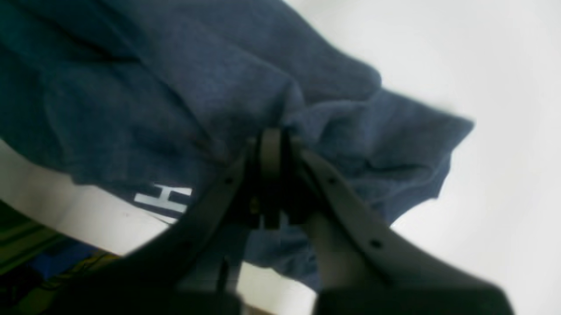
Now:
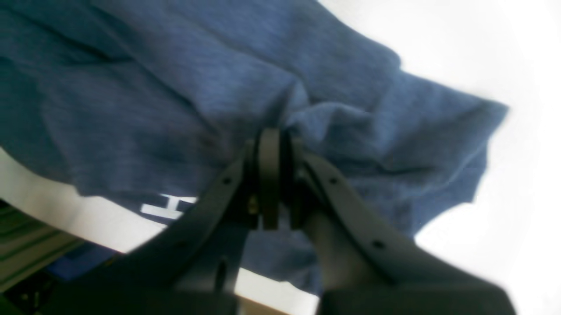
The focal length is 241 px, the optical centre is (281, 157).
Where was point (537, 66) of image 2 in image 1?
[494, 102]
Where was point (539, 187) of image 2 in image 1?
[492, 205]
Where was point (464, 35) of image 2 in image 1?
[434, 71]
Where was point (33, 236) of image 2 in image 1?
[15, 232]
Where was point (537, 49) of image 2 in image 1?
[494, 88]
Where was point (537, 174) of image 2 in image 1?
[491, 195]
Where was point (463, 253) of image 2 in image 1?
hidden
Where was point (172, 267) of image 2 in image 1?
on the gripper
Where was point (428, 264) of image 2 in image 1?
on the gripper
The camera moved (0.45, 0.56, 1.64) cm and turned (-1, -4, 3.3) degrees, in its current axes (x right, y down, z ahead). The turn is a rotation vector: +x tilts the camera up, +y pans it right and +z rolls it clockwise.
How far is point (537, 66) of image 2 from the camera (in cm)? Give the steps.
Match in image 1: (494, 102)
Lens distortion: too large to triangulate
Estimated depth ≈ 17.0 cm
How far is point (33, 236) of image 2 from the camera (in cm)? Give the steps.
Match in image 1: (15, 232)
Lens distortion: too large to triangulate
Estimated depth ≈ 23.9 cm
